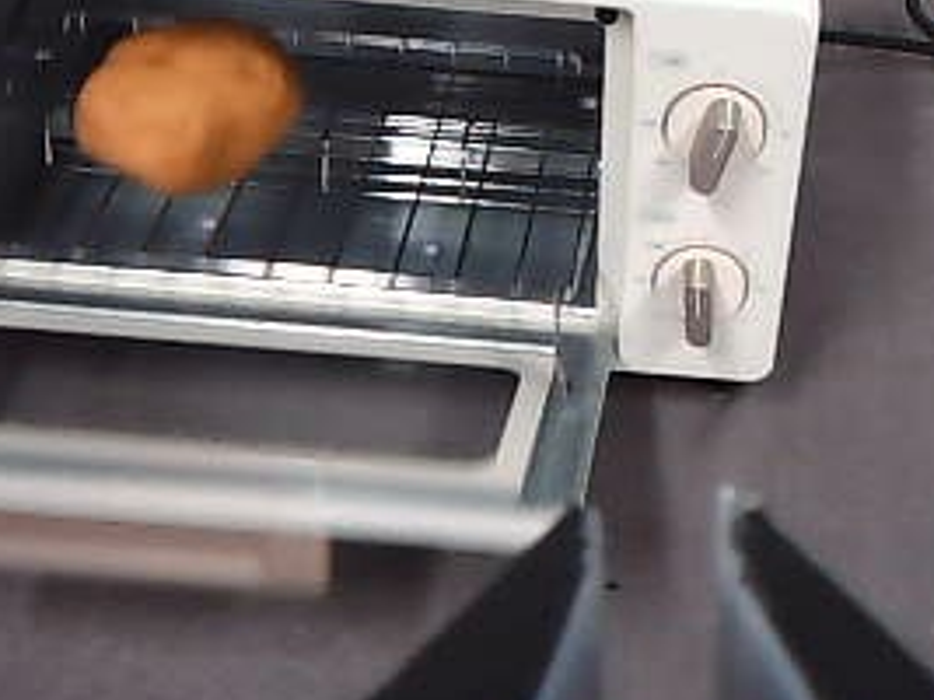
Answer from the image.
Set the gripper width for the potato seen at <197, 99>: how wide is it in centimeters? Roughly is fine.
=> 7
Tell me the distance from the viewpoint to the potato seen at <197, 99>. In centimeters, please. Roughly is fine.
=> 59
